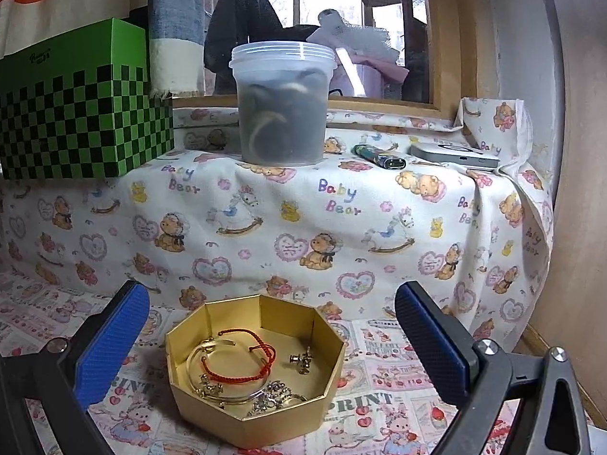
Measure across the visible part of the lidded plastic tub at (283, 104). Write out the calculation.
Physical size ~ 7.8 cm
Edges: (237, 103), (327, 103)
Size in pixels = 327 - 237 = 90 px
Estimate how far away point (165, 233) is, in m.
0.249
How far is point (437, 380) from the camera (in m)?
0.062
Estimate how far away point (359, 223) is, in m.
0.231
